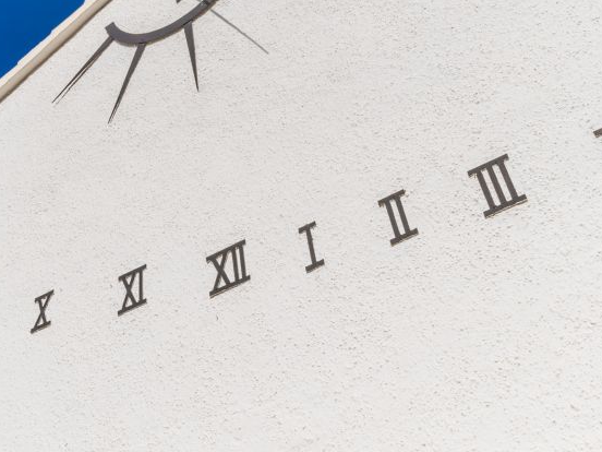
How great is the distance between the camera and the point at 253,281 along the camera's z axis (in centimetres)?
365

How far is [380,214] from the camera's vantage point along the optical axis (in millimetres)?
3343

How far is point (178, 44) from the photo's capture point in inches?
189

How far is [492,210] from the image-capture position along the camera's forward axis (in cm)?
305

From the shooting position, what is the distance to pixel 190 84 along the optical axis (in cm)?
453

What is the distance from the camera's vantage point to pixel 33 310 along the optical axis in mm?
4551

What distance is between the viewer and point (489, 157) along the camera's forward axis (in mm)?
3124

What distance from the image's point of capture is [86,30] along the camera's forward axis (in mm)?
5641

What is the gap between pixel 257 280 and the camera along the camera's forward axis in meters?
3.63
